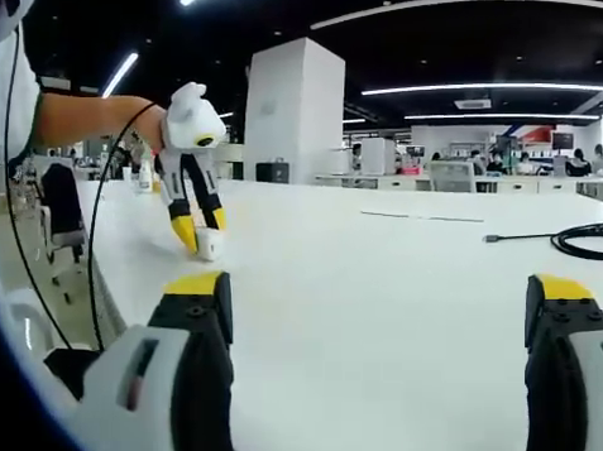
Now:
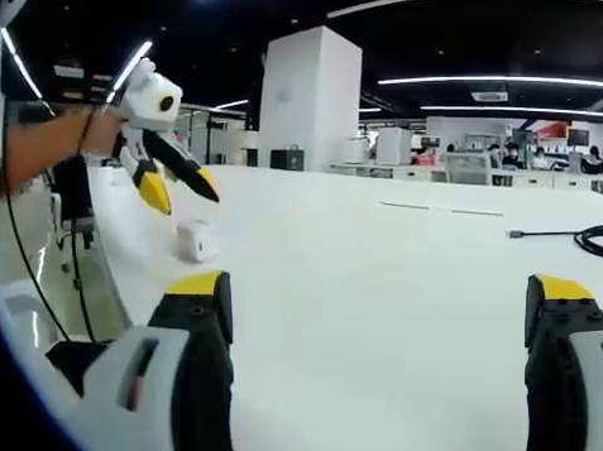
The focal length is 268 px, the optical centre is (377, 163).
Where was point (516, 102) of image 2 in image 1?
[500, 109]
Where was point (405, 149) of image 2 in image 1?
[389, 159]
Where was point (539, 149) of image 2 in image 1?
[523, 154]
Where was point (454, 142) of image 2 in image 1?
[439, 150]
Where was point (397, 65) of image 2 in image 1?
[381, 75]
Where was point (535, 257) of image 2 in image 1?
[516, 260]
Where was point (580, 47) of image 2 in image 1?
[563, 52]
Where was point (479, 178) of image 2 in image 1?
[464, 186]
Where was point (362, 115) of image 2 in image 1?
[346, 126]
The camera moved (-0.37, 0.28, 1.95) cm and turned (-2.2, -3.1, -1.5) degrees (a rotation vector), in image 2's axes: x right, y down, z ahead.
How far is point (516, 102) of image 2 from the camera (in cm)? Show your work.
Same point in image 1: (500, 109)
Lens distortion: too large to triangulate
Estimated depth ≈ 510.0 cm
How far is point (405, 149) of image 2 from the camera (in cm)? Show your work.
Same point in image 1: (389, 159)
Lens distortion: small
With the camera's turn undone = (389, 159) rotated by (2.2, 3.1, 1.5) degrees = (404, 149)
Parallax in x = 404 - 405 = -1 px, too small to triangulate
Estimated depth ≈ 285.8 cm
